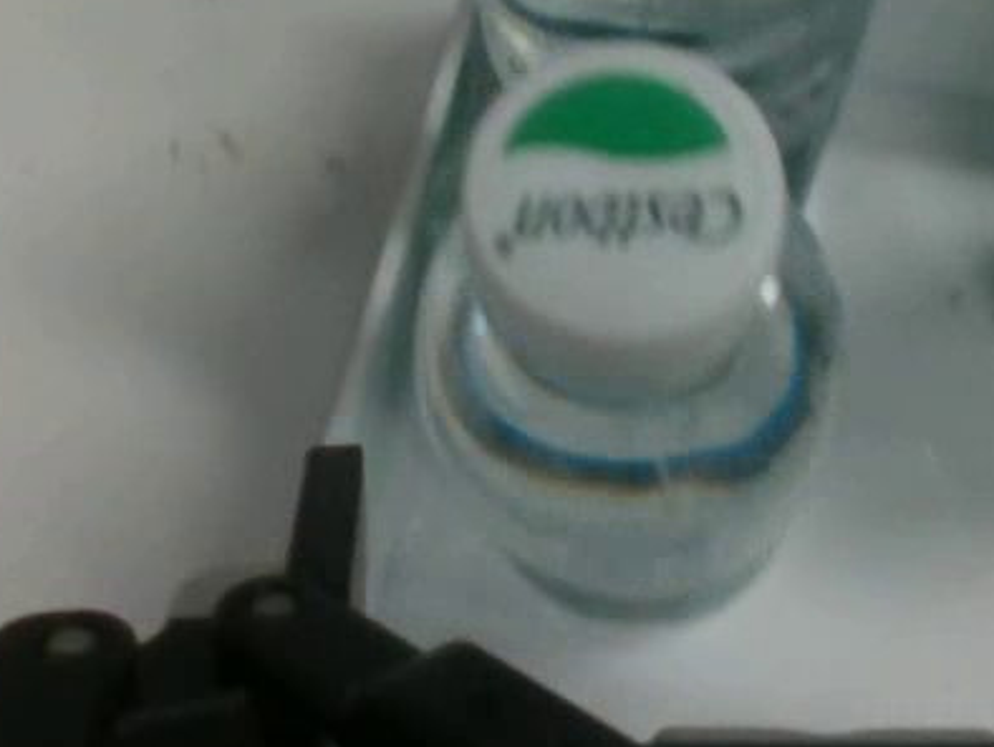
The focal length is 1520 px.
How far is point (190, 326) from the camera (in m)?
0.34
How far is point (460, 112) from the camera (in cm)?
26.9
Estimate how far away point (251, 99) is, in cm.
35.7
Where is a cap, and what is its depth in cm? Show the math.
Location: (624, 188)
Edge pixels: (624, 46), (624, 392)
Size in the image = 392 - 46 = 346 px
Actual size ≈ 3.5 cm
Depth = focal length * actual size / size in the image = 1520 * 3.5 / 346 = 15.4 cm
